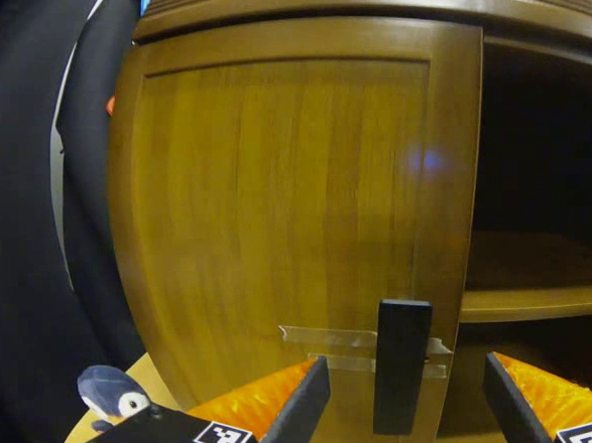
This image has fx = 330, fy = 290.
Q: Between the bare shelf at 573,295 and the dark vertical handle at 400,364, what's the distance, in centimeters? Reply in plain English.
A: I get 15.1 cm.
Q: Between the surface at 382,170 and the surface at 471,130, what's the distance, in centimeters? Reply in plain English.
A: I get 5.9 cm.
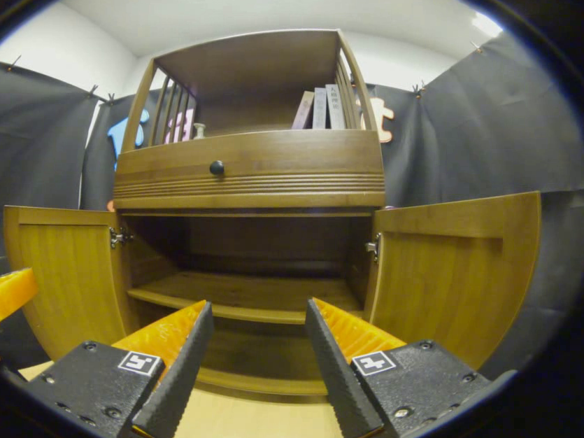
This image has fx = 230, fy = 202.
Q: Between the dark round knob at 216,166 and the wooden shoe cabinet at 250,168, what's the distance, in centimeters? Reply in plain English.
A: I get 5.7 cm.
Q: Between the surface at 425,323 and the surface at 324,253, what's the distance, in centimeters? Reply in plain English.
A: I get 51.0 cm.
